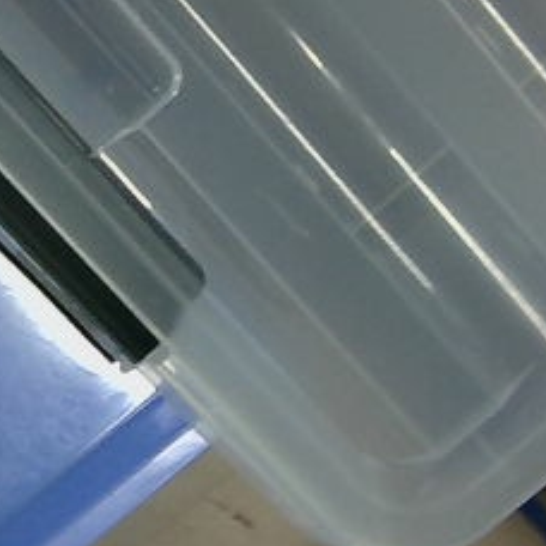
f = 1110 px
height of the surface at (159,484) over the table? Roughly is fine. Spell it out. one inch
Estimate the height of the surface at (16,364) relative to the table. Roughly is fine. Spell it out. zero inches
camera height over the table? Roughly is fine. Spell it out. eighteen inches
